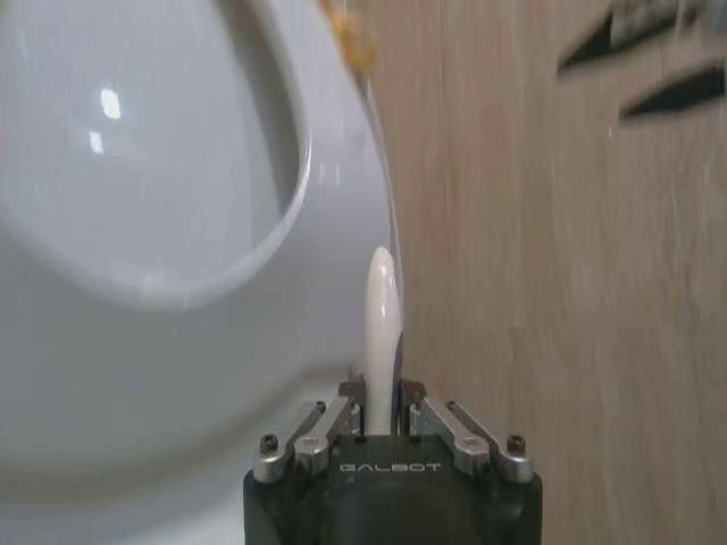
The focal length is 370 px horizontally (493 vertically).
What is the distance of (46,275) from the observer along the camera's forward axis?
171 mm

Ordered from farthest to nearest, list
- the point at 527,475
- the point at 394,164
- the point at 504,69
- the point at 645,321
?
the point at 394,164 > the point at 504,69 > the point at 645,321 > the point at 527,475

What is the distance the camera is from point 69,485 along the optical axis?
0.198 meters

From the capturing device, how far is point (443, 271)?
0.619 meters

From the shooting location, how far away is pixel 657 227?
41.9 centimetres

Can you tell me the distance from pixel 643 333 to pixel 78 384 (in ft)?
1.718

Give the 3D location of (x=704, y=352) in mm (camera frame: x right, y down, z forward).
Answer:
(364, 60, 394)

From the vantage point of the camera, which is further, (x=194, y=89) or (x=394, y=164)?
(x=394, y=164)

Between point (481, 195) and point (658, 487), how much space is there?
13.97 inches

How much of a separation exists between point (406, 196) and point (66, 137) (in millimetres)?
519

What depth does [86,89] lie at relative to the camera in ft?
0.849

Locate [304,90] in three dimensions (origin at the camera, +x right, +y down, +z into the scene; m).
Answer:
(-0.049, -0.113, 0.297)

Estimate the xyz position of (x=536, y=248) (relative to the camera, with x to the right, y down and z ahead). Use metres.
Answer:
(0.239, -0.032, 0.518)

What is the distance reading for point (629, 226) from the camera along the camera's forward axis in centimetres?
43.6

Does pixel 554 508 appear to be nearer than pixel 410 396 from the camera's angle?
No

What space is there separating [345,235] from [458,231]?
0.359 meters

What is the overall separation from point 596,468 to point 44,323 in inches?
20.85

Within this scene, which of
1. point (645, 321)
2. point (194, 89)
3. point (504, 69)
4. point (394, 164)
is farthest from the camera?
point (394, 164)

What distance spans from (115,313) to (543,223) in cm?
50.1

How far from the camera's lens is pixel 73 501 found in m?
0.200

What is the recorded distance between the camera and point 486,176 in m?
0.579

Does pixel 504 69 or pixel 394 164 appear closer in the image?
pixel 504 69

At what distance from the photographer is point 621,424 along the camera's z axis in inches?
17.02
